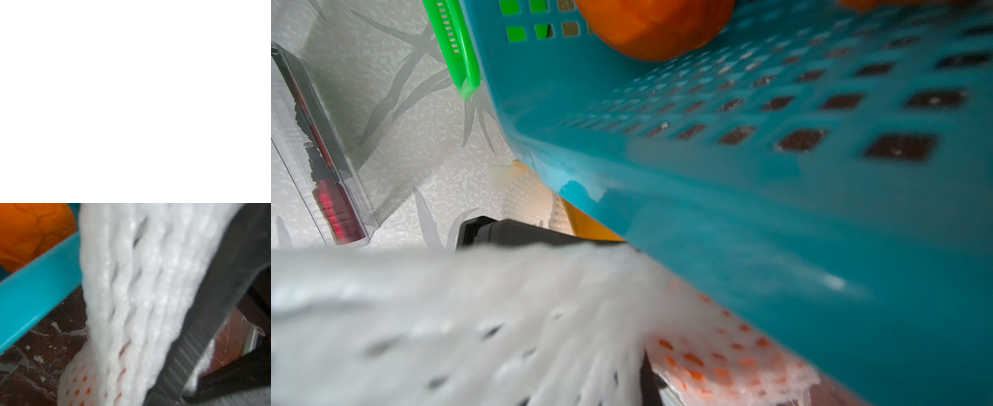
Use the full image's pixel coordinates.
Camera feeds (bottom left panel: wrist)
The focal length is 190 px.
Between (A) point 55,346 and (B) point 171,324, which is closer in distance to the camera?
(B) point 171,324

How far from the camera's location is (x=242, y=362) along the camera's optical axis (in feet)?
0.28

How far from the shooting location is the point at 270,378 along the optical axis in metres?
0.07

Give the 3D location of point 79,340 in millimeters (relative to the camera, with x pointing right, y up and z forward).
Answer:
(-52, -31, 170)

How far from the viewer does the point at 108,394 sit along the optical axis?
0.218ft

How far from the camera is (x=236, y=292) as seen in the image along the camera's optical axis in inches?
2.38

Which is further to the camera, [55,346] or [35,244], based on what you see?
[55,346]

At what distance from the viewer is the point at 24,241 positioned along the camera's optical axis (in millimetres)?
119

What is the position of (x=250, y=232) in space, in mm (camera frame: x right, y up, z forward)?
(31, 18, 57)

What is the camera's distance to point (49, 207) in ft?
0.41

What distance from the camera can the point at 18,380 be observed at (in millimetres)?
136

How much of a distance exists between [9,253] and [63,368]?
9.1 centimetres

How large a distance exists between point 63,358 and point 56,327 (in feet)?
0.09

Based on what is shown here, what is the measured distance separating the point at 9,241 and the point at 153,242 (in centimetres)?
11.1

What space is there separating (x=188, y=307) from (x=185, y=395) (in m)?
0.03

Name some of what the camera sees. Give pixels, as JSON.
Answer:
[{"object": "netted orange", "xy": [81, 404]}]

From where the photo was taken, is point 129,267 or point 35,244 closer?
point 129,267

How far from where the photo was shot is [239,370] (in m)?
0.08
